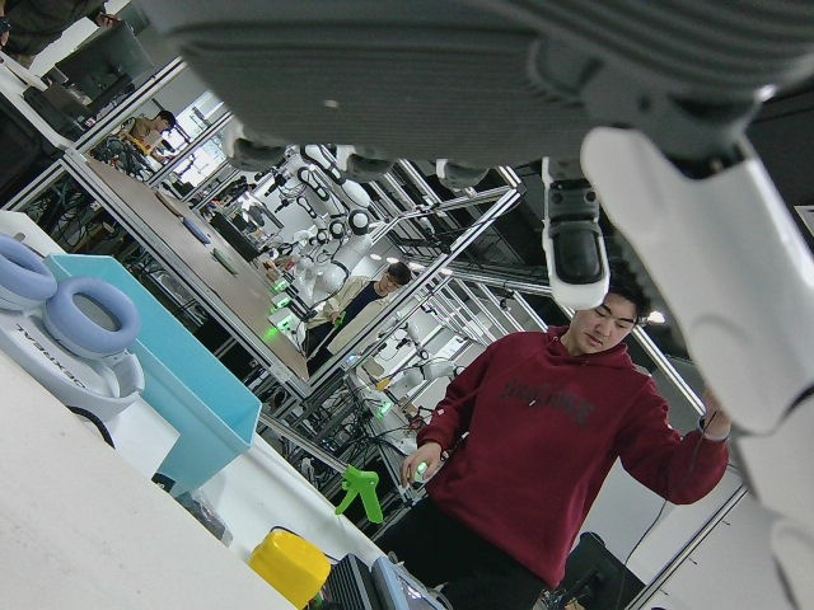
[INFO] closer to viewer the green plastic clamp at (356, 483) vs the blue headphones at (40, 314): the blue headphones
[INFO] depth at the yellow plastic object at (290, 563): 26.9 inches
